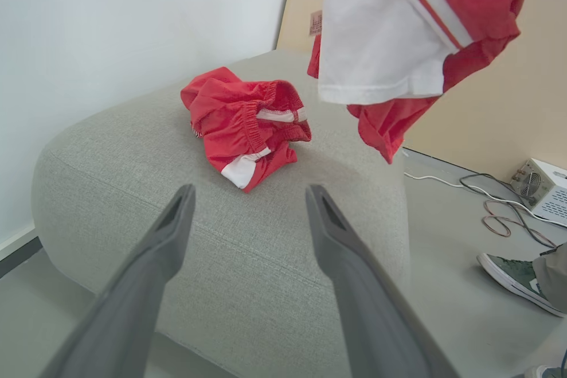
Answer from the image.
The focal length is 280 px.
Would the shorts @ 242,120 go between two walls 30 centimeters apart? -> Yes.
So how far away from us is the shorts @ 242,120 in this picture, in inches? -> 13 inches.
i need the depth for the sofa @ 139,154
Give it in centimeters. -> 37 centimeters.
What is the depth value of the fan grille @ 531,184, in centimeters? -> 111 centimeters.
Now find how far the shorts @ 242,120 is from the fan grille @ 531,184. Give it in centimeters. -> 143 centimeters.
